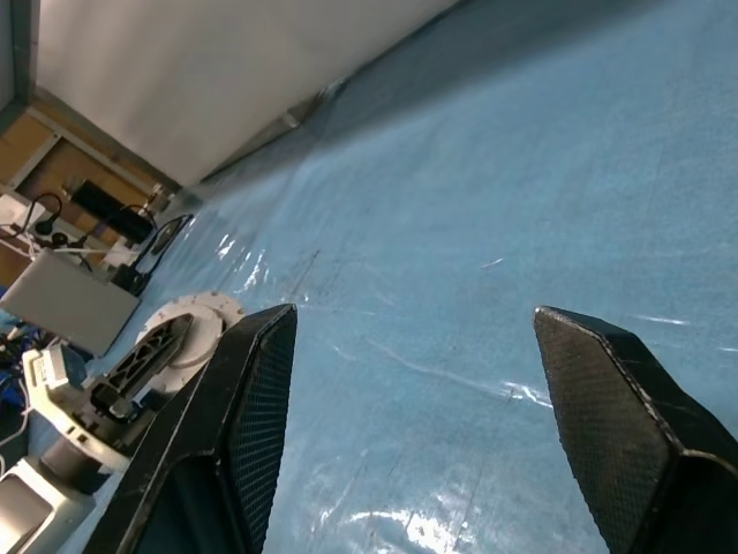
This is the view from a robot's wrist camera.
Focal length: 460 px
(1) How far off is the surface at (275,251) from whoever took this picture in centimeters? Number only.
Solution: 52.0
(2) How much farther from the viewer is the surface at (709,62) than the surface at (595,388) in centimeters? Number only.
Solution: 14.8
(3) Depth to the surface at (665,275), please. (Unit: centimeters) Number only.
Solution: 18.1
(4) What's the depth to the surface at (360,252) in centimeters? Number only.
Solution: 37.2
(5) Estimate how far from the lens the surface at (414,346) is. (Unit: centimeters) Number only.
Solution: 26.0
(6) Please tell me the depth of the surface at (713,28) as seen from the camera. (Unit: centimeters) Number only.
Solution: 23.8
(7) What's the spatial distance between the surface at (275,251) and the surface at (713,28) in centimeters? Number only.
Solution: 41.3
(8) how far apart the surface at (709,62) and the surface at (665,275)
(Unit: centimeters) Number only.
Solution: 12.8
